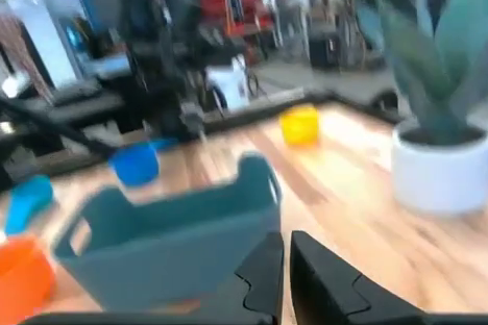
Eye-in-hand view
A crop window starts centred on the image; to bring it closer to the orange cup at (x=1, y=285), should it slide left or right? left
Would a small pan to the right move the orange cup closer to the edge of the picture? yes
